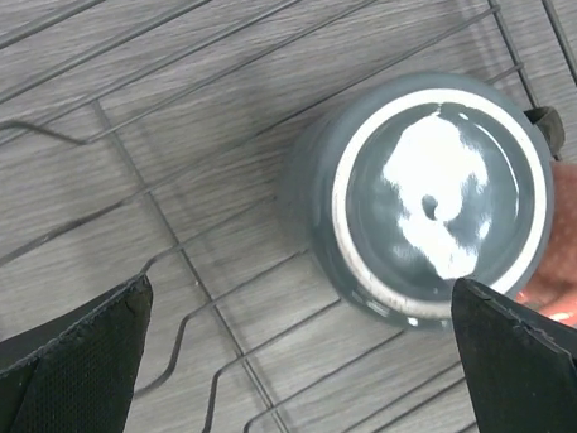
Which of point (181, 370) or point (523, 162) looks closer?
point (523, 162)

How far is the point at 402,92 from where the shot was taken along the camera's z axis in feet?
0.485

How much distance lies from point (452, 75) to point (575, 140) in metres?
0.166

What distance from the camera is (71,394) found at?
0.327 ft

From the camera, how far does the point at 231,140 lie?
0.827 feet

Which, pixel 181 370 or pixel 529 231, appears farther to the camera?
pixel 181 370

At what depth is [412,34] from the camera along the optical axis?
0.259m

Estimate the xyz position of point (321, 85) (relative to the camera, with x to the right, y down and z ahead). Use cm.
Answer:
(1.7, -6.7, 25.5)

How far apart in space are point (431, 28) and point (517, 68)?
52 mm

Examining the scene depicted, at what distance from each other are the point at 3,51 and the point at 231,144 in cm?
11.3

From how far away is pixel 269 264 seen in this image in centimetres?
25.8

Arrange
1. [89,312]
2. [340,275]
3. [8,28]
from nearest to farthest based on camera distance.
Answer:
[89,312], [340,275], [8,28]

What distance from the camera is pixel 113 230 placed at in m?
0.248

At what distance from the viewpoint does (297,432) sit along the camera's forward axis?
10.47 inches

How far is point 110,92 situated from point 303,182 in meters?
0.135

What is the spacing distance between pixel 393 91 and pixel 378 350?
0.539 ft

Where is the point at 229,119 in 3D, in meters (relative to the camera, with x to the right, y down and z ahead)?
(-0.029, -0.048, 0.251)

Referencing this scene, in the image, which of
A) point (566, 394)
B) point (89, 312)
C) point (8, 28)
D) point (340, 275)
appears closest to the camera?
point (566, 394)

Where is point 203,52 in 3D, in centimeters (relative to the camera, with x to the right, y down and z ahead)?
(-4.1, -8.1, 24.8)

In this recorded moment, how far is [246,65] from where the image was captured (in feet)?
0.823

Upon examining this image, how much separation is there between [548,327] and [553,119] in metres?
0.130

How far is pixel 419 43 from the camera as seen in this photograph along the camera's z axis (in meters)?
0.260

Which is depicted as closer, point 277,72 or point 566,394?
point 566,394
